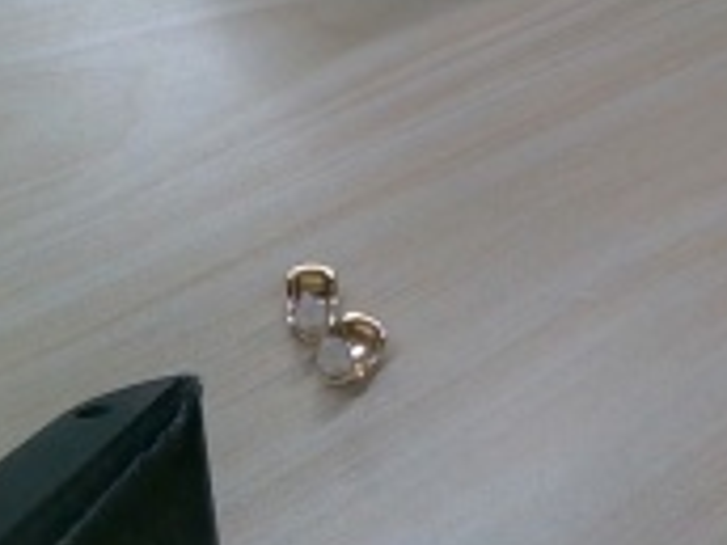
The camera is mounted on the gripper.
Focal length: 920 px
How far does point column 686, row 40 lie from the point of view of this shot? Use centimeters. Format: JSON
Answer: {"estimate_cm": 23.7}
What's the camera depth reading for point column 238, row 238? Use centimeters. Format: JSON
Answer: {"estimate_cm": 19.2}
What's nearer the camera in this picture, point column 179, row 407 or point column 289, row 141? Format: JSON
Answer: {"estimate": "point column 179, row 407"}
